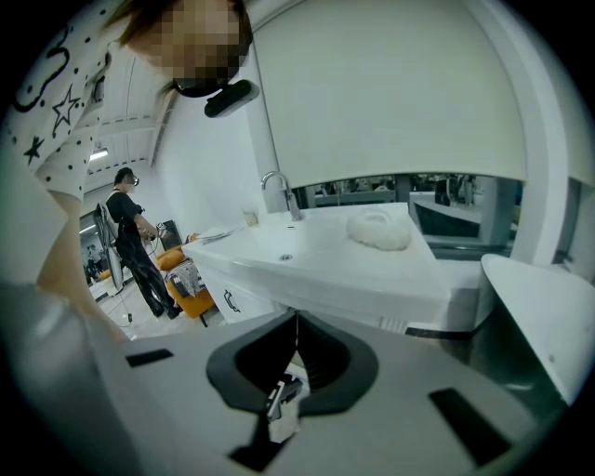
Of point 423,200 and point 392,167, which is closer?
point 392,167

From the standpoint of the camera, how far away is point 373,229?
0.30m

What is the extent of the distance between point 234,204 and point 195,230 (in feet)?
4.06

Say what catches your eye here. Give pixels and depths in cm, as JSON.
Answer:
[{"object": "tap", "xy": [294, 208], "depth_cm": 64.1}]

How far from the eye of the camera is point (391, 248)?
0.27m

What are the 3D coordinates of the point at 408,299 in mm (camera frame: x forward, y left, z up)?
(139, -137, -79)

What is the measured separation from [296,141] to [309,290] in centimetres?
88.1

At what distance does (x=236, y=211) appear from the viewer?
105.6 cm

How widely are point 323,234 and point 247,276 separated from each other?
0.30m

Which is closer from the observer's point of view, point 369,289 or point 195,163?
point 369,289

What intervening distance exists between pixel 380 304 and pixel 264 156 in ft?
3.17

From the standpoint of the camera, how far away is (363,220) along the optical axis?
1.118ft

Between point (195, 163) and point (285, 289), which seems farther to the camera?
point (195, 163)

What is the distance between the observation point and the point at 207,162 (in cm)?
104.0

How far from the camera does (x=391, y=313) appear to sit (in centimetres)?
15.6

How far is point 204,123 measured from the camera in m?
0.88

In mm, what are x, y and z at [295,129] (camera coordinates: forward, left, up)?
(744, 22, 667)

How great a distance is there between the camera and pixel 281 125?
77.2cm
